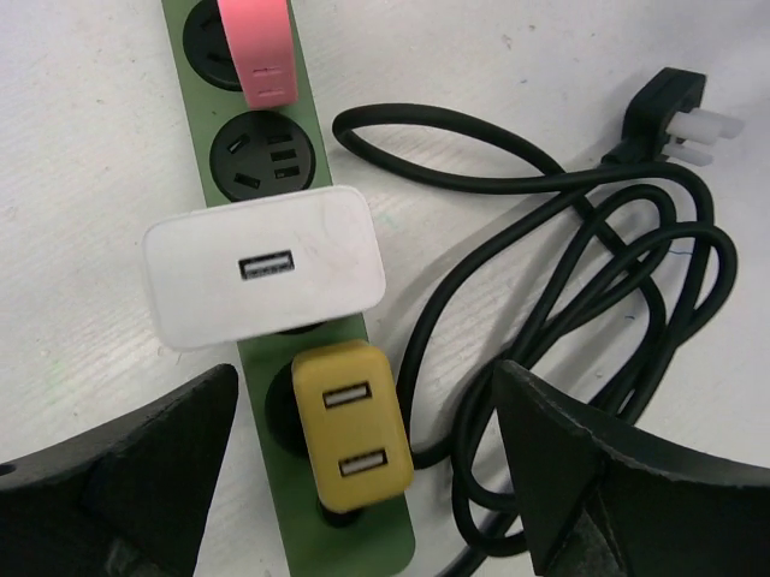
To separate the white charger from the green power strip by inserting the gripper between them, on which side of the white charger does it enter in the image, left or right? Right.
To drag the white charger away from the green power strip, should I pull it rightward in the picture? No.
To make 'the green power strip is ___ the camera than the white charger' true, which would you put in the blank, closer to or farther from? Farther from.
